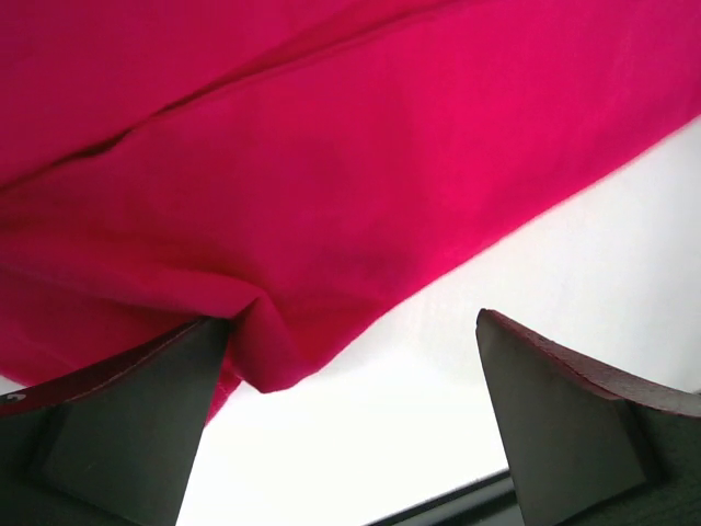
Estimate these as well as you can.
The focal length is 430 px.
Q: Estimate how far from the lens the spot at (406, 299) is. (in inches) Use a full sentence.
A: In this image, the depth of the spot at (406, 299) is roughly 7.3 inches.
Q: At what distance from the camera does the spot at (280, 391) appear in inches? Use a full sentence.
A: From the lens, the spot at (280, 391) is about 6.7 inches away.
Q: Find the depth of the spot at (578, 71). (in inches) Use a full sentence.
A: Seen from the camera, the spot at (578, 71) lies at a depth of 7.2 inches.
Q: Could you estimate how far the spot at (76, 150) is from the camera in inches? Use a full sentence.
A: Looking through the camera, the spot at (76, 150) is about 4.3 inches away.
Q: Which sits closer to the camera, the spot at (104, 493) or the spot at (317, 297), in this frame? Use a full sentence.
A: Of the spot at (104, 493) and the spot at (317, 297), the shallower in depth is the spot at (104, 493).
